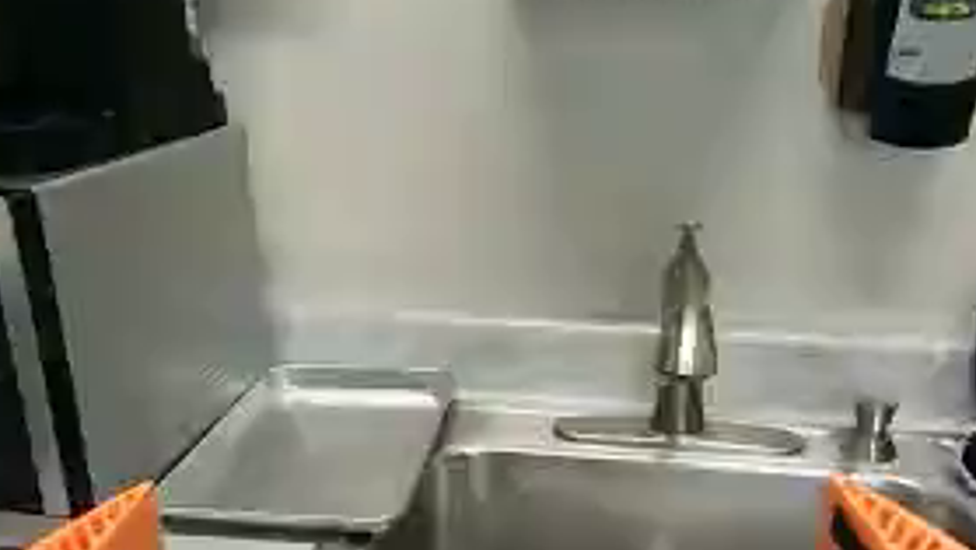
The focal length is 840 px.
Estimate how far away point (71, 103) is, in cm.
69.0
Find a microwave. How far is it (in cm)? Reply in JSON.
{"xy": [50, 331], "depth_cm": 60.1}
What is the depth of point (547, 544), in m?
0.881
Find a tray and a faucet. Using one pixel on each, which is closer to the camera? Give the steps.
Tray: at (323, 450), depth: about 85.3 cm
Faucet: at (687, 313), depth: about 66.9 cm
Compare the depths: 66.9 < 85.3
Closer to the camera: faucet
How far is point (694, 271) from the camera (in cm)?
81.4
